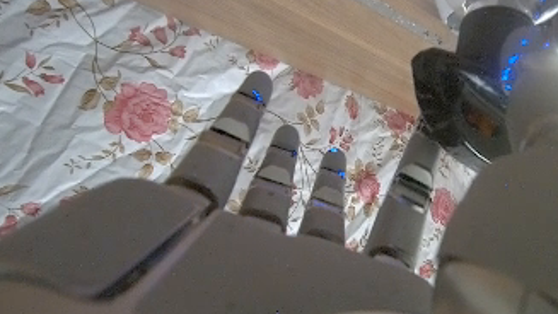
depth of the surface at (347, 224) relative to the surface at (227, 19), how much more
Options: 221 millimeters | 102 millimeters
102 millimeters
depth of the surface at (342, 116) relative to the surface at (441, 31), how much more
Options: 504 millimeters | 252 millimeters | 126 millimeters | 63 millimeters
252 millimeters
How far is the surface at (29, 14) from me, looking through this camera?
Options: 549 millimeters | 384 millimeters | 784 millimeters
549 millimeters
From the camera, how far is the surface at (62, 186)?
Options: 115 millimeters | 193 millimeters | 546 millimeters | 325 millimeters
546 millimeters
Can you tell how far the surface at (93, 62) is from the camera?
Options: 569 millimeters | 262 millimeters
569 millimeters
Q: distance between the surface at (29, 14) and the surface at (227, 19)?
Options: 122 millimeters | 228 millimeters
228 millimeters
